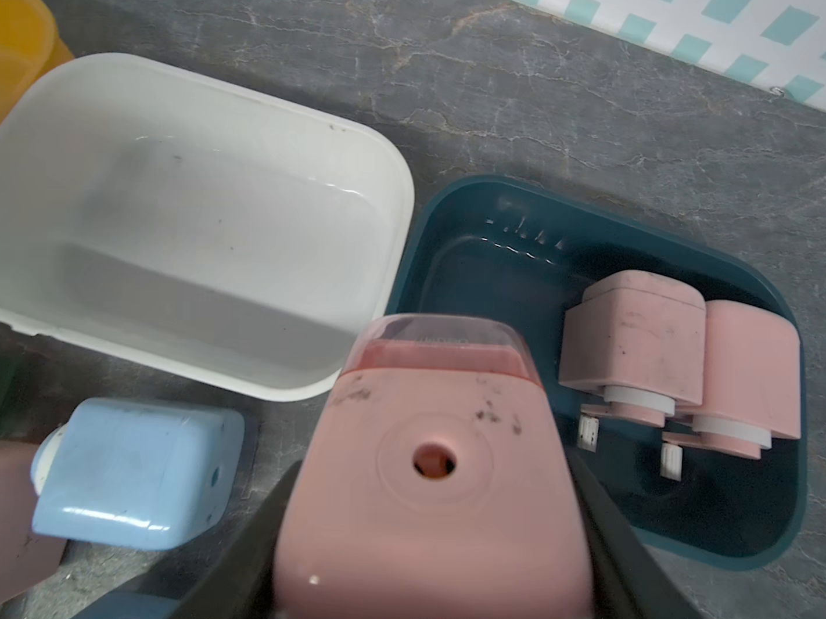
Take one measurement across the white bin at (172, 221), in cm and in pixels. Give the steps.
Actual span ≈ 17.1 cm
Edge pixels: (133, 360), (214, 80)
Span in the image = sqrt((214 - 133)^2 + (360 - 80)^2) = 291 px
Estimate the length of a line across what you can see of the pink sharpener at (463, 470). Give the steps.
Actual span ≈ 4.7 cm
Edge pixels: (301, 470), (567, 470)
Span in the image = 567 - 301 = 266 px
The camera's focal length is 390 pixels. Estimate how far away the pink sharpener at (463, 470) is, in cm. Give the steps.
Distance from the camera = focal length * actual span / span in the image = 390 * 4.7 / 266 = 6.9 cm
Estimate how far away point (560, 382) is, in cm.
27.3
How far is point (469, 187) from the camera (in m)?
0.251
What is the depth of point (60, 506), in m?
0.166
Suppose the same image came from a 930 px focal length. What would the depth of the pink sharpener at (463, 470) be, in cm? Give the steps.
Distance from the camera = focal length * actual span / span in the image = 930 * 4.7 / 266 = 16.4 cm
